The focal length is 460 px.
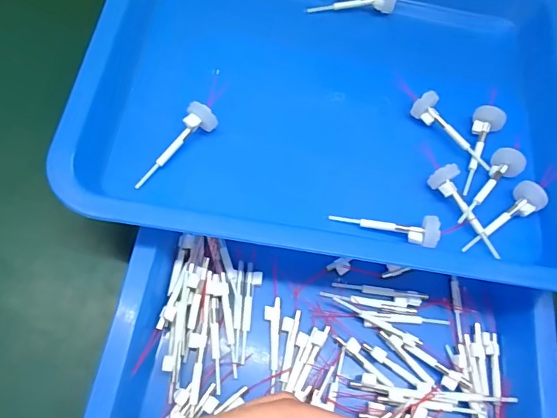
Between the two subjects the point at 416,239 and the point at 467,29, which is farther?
the point at 467,29

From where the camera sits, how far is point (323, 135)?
1.065 feet

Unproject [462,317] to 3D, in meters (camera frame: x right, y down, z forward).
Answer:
(0.123, 0.073, 0.306)

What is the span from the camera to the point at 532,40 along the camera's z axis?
0.35 meters

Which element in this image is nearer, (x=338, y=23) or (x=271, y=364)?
(x=271, y=364)

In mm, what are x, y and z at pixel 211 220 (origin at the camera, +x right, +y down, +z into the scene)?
(-44, 8, 304)

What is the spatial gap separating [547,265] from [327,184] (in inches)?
5.71

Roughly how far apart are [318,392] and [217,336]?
0.07 metres

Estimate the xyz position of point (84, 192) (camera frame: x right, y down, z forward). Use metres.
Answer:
(-0.109, -0.009, 0.258)

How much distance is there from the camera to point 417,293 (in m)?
0.30

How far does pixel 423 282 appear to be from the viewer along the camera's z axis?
1.021 feet

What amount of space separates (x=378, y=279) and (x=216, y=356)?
4.65 inches

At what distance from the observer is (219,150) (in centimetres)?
31.0

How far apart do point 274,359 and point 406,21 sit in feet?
0.91

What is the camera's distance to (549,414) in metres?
0.26

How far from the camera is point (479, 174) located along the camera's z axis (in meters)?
0.32

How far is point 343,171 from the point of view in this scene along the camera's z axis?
0.32 m

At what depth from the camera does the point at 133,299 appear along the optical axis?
0.26 m

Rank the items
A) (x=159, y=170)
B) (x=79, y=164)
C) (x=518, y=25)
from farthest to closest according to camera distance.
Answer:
(x=518, y=25) → (x=159, y=170) → (x=79, y=164)

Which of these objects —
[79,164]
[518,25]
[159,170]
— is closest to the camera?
[79,164]

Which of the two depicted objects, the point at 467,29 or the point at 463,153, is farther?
the point at 467,29

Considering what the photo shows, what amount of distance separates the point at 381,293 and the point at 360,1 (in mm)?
228
